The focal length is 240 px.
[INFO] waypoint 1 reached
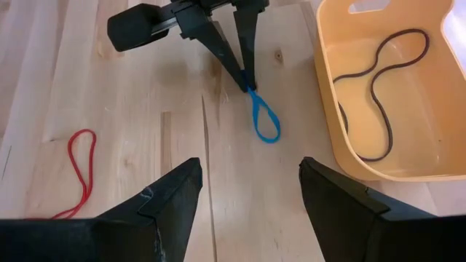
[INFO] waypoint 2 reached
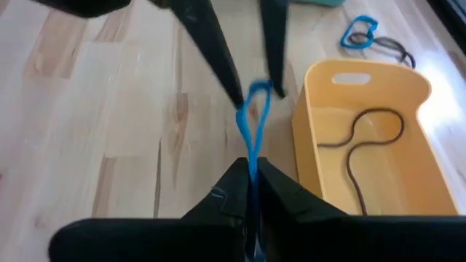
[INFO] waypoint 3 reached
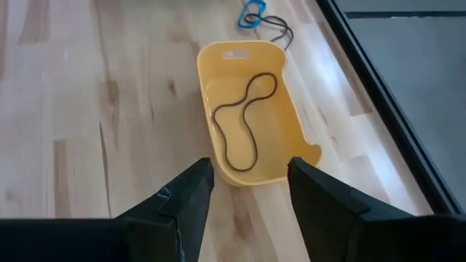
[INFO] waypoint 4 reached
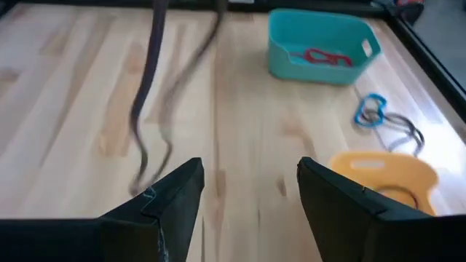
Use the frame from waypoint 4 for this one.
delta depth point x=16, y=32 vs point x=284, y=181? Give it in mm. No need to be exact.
The extra depth of point x=16, y=32 over point x=284, y=181 is 129 mm.
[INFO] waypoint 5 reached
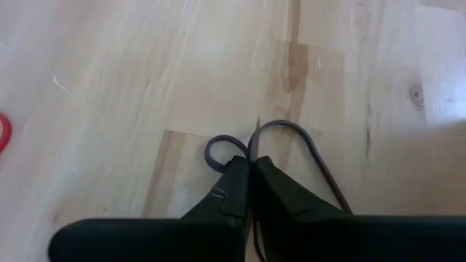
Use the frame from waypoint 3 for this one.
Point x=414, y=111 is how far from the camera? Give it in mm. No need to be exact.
Relative to the camera, point x=414, y=111 sits at a depth of 1451 mm.
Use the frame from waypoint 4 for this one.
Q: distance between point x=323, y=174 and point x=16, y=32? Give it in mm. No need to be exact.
The 3D distance between point x=323, y=174 and point x=16, y=32 comes to 522 mm.
